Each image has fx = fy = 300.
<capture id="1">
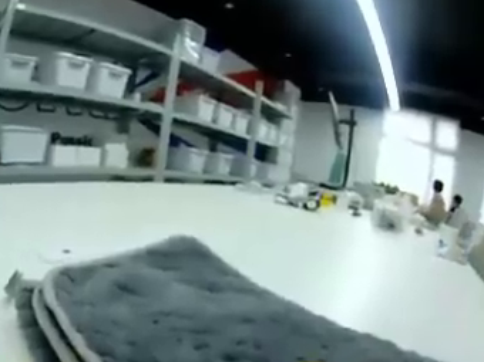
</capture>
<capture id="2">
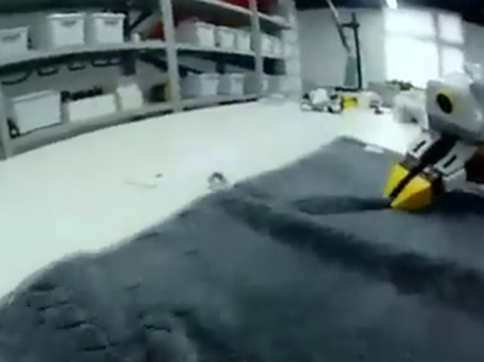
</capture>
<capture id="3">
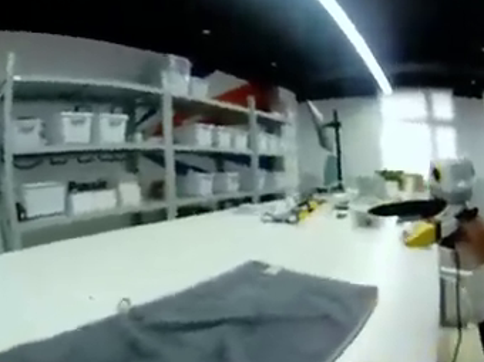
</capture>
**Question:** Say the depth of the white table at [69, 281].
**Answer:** 0.58 meters

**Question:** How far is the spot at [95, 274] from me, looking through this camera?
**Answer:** 0.63 meters

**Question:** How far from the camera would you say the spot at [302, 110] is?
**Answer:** 6.42 meters

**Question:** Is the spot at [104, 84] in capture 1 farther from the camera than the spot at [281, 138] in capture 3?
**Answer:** no

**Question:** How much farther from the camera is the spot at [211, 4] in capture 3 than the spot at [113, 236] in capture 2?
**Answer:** 2.66 meters

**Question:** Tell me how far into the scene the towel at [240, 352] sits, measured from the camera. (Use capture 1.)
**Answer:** 0.15 meters

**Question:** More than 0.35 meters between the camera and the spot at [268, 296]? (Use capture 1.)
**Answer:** no

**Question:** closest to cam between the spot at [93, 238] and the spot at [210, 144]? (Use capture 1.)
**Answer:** the spot at [93, 238]

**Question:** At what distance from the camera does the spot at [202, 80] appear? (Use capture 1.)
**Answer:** 3.29 meters

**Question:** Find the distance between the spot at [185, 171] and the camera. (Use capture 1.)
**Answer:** 3.13 meters

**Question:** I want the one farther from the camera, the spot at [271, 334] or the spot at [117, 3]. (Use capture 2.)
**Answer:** the spot at [117, 3]

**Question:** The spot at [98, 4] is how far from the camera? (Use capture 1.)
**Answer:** 2.40 meters

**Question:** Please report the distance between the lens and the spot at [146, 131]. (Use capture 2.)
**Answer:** 0.77 meters

